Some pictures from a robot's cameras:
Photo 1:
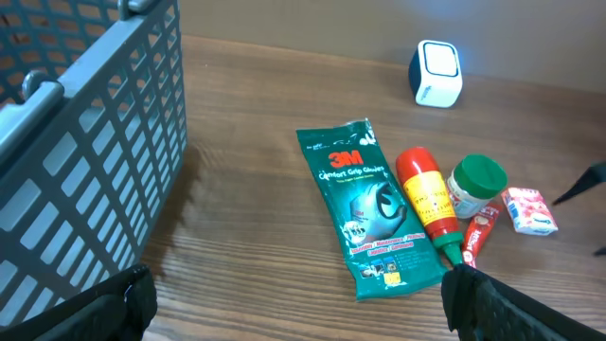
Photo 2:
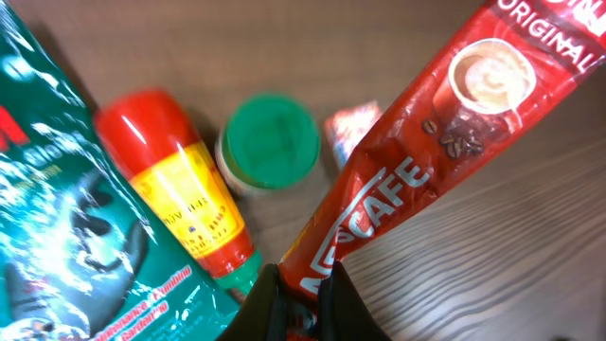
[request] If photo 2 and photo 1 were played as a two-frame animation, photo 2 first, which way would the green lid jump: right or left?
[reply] right
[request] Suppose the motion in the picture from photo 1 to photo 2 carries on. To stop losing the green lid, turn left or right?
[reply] left
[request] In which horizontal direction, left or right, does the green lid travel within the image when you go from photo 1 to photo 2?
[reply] left
